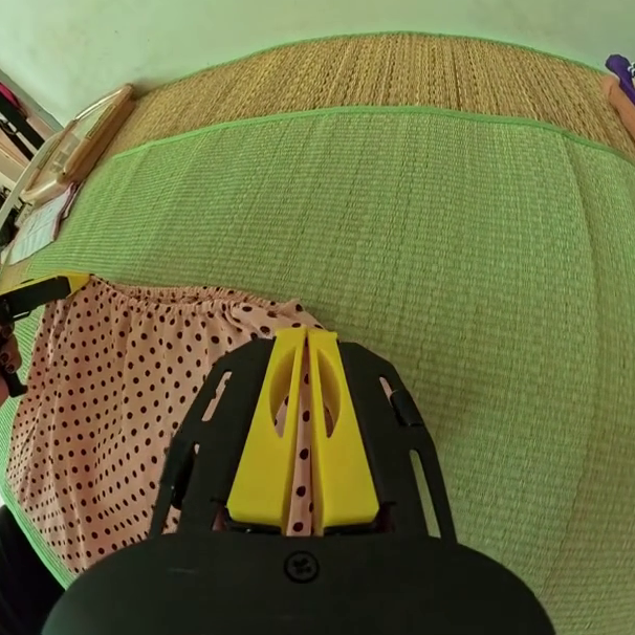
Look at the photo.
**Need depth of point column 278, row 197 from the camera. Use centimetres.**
32.4 centimetres

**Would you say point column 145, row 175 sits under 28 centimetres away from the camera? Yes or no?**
no

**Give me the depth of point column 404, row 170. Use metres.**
0.291 metres

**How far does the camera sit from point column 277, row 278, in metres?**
0.286 metres

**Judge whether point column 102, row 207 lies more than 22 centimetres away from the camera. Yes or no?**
yes

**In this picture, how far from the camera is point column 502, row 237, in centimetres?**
23.8 centimetres

